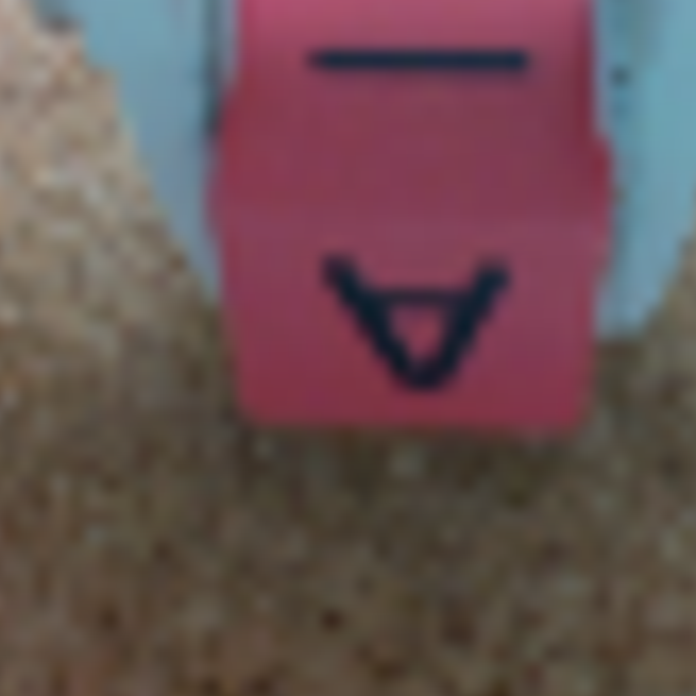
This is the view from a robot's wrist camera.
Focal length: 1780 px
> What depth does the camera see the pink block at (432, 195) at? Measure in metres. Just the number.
0.166
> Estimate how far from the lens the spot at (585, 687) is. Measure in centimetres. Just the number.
17.8
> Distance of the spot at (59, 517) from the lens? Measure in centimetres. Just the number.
18.9
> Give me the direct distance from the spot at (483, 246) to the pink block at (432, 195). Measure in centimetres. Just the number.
0.7
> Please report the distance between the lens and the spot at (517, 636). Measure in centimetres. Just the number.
18.1
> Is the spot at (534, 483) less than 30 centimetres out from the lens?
yes
